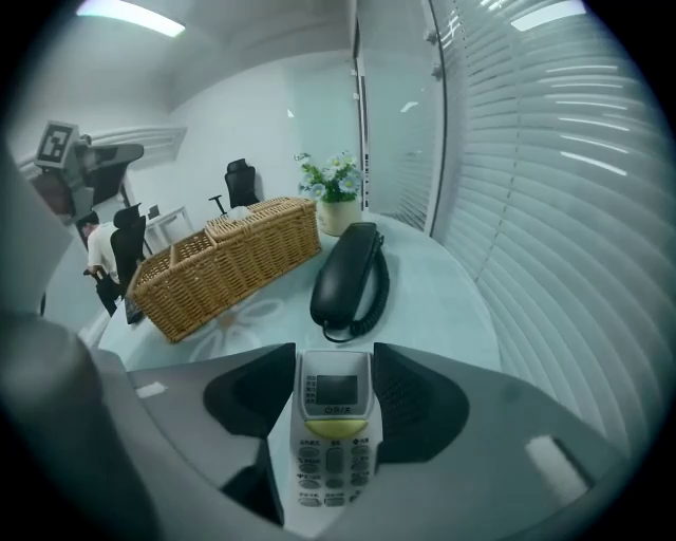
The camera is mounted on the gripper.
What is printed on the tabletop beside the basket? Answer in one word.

Flower

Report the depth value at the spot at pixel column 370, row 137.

1003 mm

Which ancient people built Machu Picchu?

The Inca

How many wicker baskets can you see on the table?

There is one wicker basket on the table.

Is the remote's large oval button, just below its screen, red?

No, that button is yellow-green.

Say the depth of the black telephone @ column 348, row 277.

178 mm

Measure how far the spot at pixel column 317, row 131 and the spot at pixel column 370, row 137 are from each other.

1195 mm

